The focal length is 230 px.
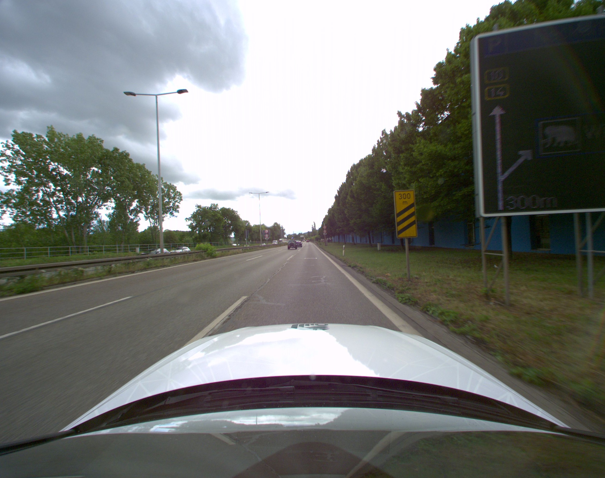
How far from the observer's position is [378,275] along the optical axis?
9468mm

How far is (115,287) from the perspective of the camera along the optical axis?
7.73 m

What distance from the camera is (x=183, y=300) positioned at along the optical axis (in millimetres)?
5949

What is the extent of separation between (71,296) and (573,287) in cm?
1306

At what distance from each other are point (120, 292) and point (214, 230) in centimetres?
6676

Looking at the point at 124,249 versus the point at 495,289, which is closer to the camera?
the point at 495,289

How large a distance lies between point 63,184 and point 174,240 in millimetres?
23981

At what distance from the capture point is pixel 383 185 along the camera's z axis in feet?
66.6

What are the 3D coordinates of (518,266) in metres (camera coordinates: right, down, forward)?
(8.66, 1.18, 9.26)

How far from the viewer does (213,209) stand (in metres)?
67.3

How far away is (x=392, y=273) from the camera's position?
358 inches

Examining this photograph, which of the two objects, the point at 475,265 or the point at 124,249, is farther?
the point at 124,249

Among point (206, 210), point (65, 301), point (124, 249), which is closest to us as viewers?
point (65, 301)

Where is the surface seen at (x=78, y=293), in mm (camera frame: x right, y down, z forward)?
(-6911, 1674, 6852)

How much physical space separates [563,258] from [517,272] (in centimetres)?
752

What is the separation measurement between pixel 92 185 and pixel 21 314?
1509 inches

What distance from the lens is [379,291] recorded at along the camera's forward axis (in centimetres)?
690

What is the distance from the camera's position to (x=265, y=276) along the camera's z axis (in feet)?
32.0

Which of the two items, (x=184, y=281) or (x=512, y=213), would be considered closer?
(x=512, y=213)

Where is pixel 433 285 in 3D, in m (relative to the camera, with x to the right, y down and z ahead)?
(3.57, 1.34, 6.39)

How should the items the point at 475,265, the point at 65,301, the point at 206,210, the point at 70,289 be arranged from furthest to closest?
the point at 206,210, the point at 475,265, the point at 70,289, the point at 65,301

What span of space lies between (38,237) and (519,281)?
166ft

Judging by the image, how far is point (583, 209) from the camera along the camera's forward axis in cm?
411
